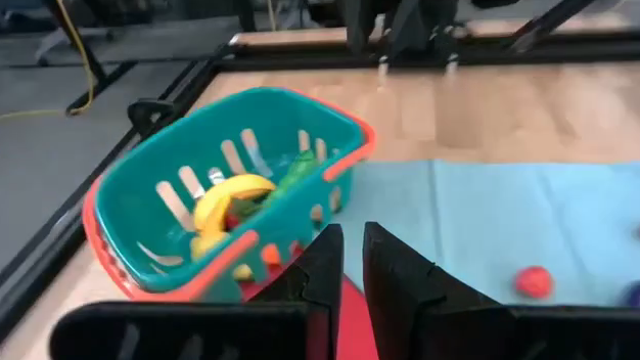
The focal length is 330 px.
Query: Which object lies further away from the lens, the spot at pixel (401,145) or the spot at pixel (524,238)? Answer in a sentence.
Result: Comparing the spot at pixel (401,145) with the spot at pixel (524,238), the object at greater depth is the spot at pixel (401,145).
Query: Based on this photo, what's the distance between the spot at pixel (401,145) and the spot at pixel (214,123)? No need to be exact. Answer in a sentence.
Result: distance from the spot at pixel (401,145) to the spot at pixel (214,123) is roughly 22 cm
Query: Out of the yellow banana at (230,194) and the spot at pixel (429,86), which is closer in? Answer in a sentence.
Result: Depth-wise, of the yellow banana at (230,194) and the spot at pixel (429,86), the nearer is the yellow banana at (230,194).
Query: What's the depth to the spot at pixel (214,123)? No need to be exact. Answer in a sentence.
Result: The spot at pixel (214,123) lies at roughly 34 cm from the camera.
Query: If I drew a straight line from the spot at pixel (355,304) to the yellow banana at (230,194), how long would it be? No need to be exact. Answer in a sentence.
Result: Measured in 3D, the distance from the spot at pixel (355,304) to the yellow banana at (230,194) is 16 cm.
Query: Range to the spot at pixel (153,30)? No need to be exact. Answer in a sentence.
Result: The picture puts the spot at pixel (153,30) at a depth of 340 cm.
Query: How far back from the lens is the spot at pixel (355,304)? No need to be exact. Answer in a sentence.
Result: The distance between the lens and the spot at pixel (355,304) is 27 cm.
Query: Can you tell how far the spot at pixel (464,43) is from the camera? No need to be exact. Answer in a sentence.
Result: Seen from the camera, the spot at pixel (464,43) lies at a depth of 54 cm.
